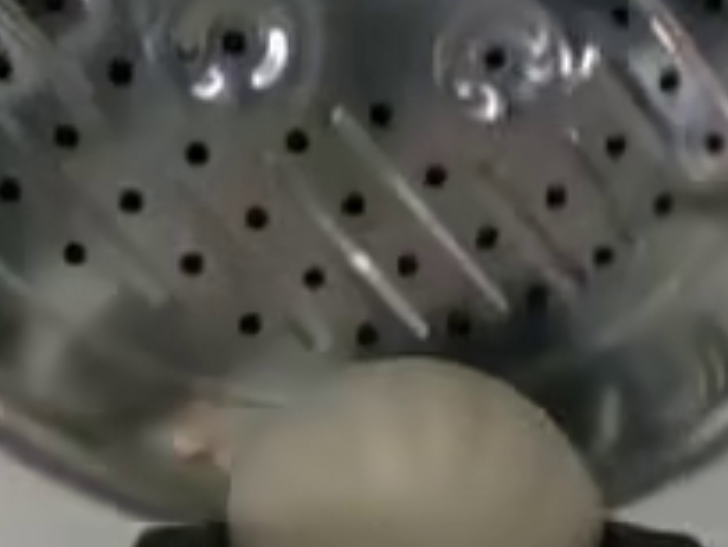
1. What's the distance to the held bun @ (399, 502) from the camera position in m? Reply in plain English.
The held bun @ (399, 502) lies at roughly 0.227 m from the camera.
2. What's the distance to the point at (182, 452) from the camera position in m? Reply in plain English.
The point at (182, 452) lies at roughly 0.292 m from the camera.
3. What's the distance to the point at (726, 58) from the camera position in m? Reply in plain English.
The point at (726, 58) lies at roughly 0.334 m from the camera.
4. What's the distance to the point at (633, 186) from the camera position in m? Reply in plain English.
The point at (633, 186) lies at roughly 0.344 m from the camera.
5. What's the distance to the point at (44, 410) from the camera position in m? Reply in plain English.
The point at (44, 410) lies at roughly 0.275 m from the camera.
